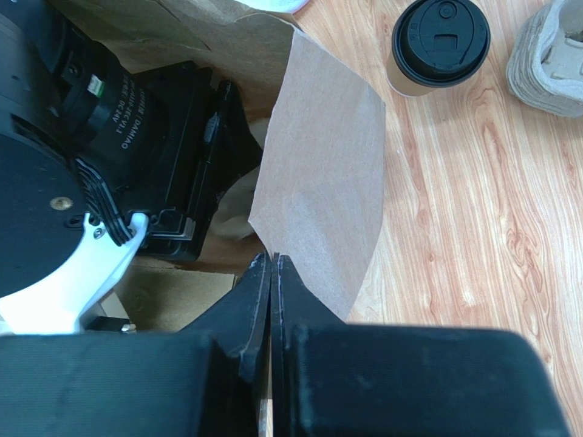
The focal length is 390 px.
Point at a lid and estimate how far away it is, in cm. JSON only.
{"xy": [441, 28], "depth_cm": 36.0}
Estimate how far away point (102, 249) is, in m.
0.171
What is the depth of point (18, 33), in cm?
11.1
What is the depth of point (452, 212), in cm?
46.6
